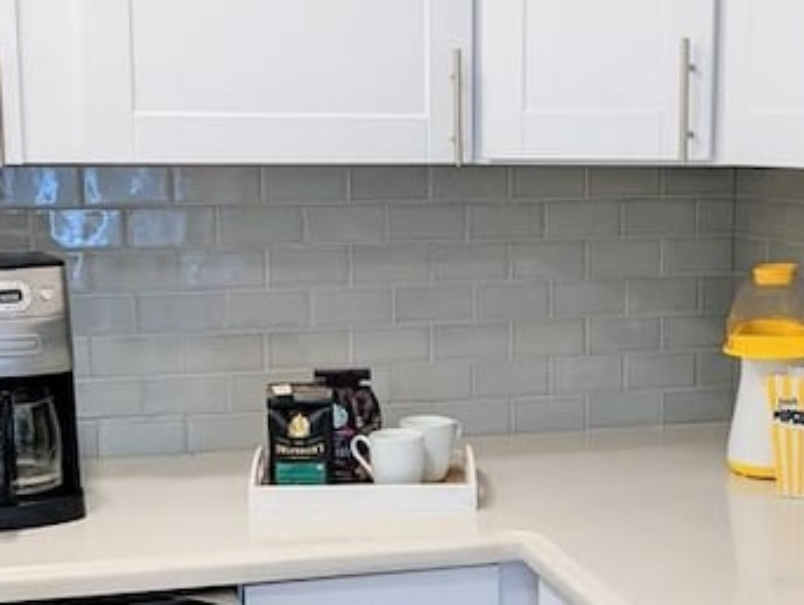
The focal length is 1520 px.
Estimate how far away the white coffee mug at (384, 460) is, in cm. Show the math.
Opposite edges: (352, 455), (425, 455)
Physical span ≈ 10.6 cm
Apparent span = 425 − 352 = 73 px
Distance from the camera = focal length × physical span / apparent span = 1520 × 10.6 / 73 = 220.7 cm
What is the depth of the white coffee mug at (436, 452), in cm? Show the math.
Opposite edges: (429, 414), (429, 482)
Physical span ≈ 10.2 cm
Apparent span = 482 − 414 = 68 px
Distance from the camera = focal length × physical span / apparent span = 1520 × 10.2 / 68 = 228.0 cm
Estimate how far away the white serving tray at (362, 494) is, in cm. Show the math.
Opposite edges: (248, 487), (479, 481)
Physical span ≈ 33.4 cm
Apparent span = √((479 − 248)² + (487 − 481)²) = 231 px
Distance from the camera = focal length × physical span / apparent span = 1520 × 33.4 / 231 = 219.8 cm
